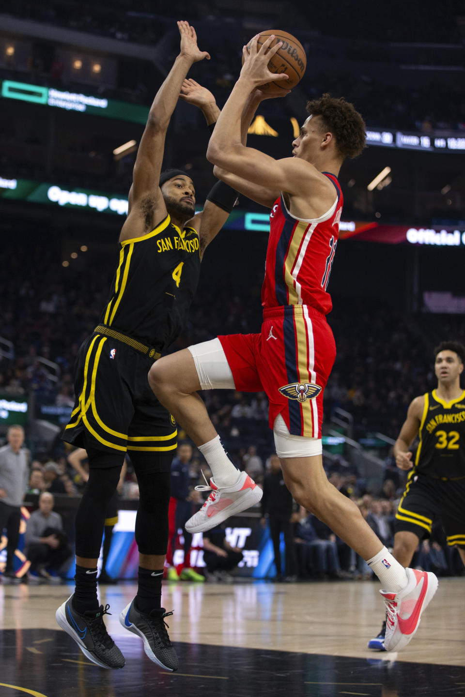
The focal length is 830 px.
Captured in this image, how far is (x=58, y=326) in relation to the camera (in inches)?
985

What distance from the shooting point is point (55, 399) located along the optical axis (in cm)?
2014

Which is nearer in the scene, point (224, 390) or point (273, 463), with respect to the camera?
point (273, 463)

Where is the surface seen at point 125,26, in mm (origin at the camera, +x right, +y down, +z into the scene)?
(-4015, -12098, 31125)

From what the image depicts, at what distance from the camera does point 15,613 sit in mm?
7195

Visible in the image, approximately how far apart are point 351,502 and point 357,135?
1849 mm

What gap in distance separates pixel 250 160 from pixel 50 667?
9.56ft

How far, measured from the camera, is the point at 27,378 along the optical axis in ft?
67.7

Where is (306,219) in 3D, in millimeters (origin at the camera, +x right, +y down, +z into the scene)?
(362, -625, 4027)

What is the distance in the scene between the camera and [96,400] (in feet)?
14.2

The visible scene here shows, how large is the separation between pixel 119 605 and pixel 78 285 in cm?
2065

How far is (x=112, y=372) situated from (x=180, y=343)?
22.9m

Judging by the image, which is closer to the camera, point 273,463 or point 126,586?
point 126,586

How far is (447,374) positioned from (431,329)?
26910 mm

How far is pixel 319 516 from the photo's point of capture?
4.01m

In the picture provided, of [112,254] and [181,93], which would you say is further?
[112,254]

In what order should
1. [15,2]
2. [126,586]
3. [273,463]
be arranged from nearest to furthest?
[126,586]
[273,463]
[15,2]

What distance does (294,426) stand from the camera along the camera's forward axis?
12.9ft

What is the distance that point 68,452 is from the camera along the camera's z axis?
17.5 m

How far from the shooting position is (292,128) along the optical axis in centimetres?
3244

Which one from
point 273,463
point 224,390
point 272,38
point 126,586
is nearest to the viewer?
point 272,38

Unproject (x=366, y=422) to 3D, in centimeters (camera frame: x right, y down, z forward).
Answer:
(422, 234, 2602)

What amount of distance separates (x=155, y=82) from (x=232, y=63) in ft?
9.99
